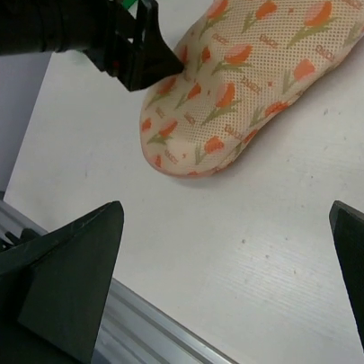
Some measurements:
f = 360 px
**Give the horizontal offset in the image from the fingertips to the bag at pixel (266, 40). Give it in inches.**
Looks like 1.5 inches to the right.

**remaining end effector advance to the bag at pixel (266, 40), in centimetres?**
About 22.5 centimetres along the axis.

